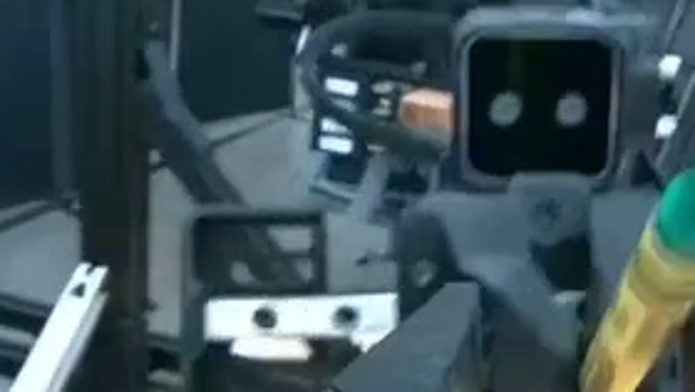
Compute the norm of the vector from the point at (6, 50) to the point at (614, 107). Give it in cm. Answer in a sentence.

Measured point to point, the point at (6, 50) and the point at (614, 107) are 275.4 centimeters apart.

Taking depth into account, what's the distance between the point at (105, 98) and the point at (165, 125), in cm? Answer in a sentence.

As the crow flies, the point at (105, 98) to the point at (165, 125) is 4.0 centimeters.

For the point at (105, 98) and the point at (480, 222), how much farther from the camera is the first, in cm? Answer in a sentence.

Seen from the camera, the point at (105, 98) lies further off than the point at (480, 222) by about 35.5 centimeters.

What depth does the camera see the point at (6, 50) at, in cm? Answer in a sentence.

In this image, the depth of the point at (6, 50) is roughly 271.3 centimeters.

I wonder if the point at (234, 249) is further away from the camera than the point at (107, 110).

No

How far do you reckon the point at (107, 110) is from the point at (480, 222), in cm? Answer in a sentence.

As the crow flies, the point at (107, 110) to the point at (480, 222) is 40.0 centimeters.

